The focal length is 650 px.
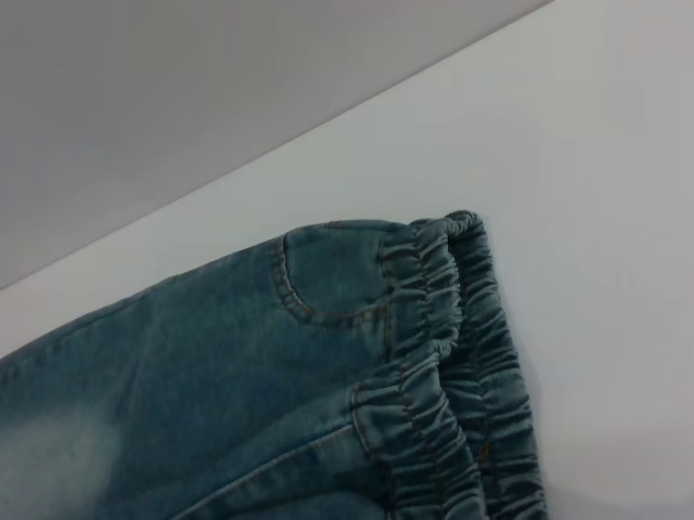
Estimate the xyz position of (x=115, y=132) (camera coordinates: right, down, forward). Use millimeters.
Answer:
(-161, -86, 445)

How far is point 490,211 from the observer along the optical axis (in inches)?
13.75

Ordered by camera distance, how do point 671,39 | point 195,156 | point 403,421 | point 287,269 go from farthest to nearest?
point 195,156 → point 287,269 → point 671,39 → point 403,421

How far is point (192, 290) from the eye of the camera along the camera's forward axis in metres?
0.436

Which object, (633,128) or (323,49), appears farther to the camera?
(323,49)

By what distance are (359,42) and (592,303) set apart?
0.711ft

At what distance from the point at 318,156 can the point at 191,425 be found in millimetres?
193

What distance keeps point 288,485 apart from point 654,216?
0.210 meters

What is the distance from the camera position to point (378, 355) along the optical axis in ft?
1.088

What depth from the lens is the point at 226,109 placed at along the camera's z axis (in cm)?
44.0

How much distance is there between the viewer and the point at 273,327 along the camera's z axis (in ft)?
1.256

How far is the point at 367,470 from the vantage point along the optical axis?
29.7 centimetres

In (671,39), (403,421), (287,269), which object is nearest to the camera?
(403,421)

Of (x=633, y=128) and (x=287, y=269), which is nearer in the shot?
(x=633, y=128)

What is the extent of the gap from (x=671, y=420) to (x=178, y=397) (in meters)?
0.273

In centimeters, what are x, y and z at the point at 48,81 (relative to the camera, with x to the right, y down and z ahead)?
(-18.6, -10.9, 40.3)

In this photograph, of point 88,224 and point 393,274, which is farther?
point 88,224

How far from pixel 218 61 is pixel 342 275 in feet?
0.512

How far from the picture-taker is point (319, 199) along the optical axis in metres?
0.428

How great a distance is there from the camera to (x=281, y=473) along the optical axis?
31.6cm

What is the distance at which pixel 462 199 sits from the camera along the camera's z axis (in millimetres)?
363

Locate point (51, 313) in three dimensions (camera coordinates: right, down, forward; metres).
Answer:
(-0.247, 0.043, 0.539)

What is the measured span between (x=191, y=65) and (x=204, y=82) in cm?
1.6
